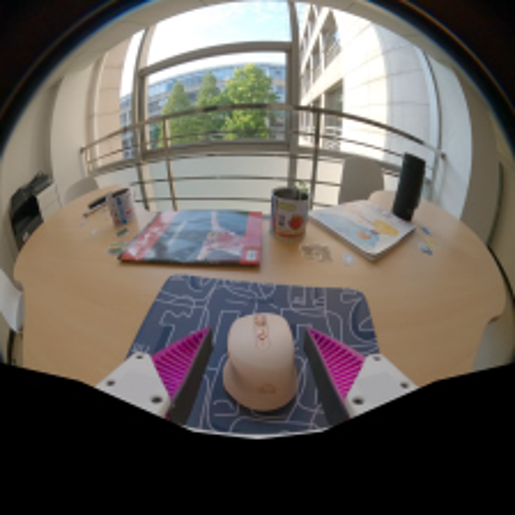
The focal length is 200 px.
How wide is the cup at x=290, y=205, so I know how far to open the claw? No need to be exact. Answer: 64 millimeters
What distance separates the cup at x=290, y=205 from the camera? No need to be exact. Answer: 351 millimeters
